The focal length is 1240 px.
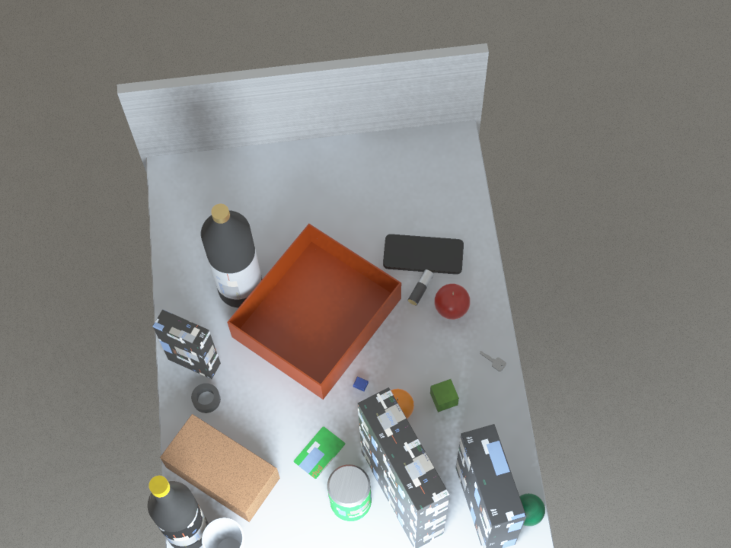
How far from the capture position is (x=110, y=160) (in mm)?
3369

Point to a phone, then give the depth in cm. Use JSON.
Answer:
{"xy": [423, 253], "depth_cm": 240.1}

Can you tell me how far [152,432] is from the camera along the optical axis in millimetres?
3040

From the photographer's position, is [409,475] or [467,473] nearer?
[409,475]

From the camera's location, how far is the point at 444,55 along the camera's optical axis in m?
2.322

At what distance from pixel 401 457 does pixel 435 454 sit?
0.295 metres

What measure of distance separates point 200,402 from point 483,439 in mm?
559

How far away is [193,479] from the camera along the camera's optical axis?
2.163 m

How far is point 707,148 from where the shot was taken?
3.344 meters

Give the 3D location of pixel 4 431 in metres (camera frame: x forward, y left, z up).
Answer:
(3.050, 0.888, -0.386)

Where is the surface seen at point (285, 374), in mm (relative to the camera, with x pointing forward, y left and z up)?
(2312, 150, -186)

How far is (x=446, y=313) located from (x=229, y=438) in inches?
18.21

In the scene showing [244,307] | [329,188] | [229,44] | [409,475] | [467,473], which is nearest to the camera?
[409,475]

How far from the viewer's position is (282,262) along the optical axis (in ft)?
7.693

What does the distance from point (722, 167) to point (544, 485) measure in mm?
1015

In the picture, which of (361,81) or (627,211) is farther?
(627,211)

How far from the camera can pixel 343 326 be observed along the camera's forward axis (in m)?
2.346

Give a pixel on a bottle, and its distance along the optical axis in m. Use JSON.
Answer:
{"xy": [176, 513], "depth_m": 1.990}

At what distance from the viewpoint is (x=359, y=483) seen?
2.108m
